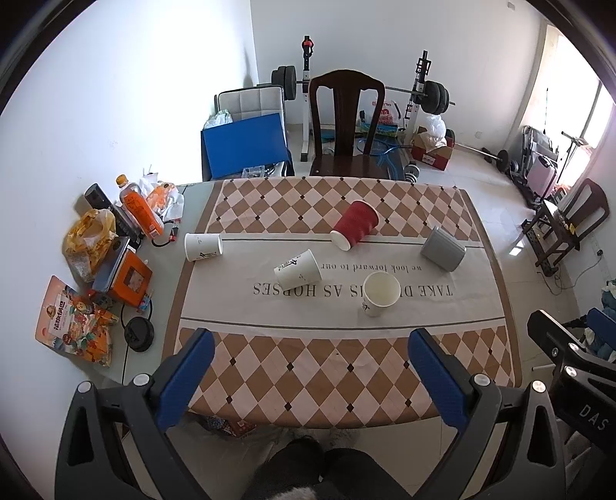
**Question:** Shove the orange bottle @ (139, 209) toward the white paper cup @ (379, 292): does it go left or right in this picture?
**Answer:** right

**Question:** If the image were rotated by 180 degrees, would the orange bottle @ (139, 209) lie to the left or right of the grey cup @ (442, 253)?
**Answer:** right

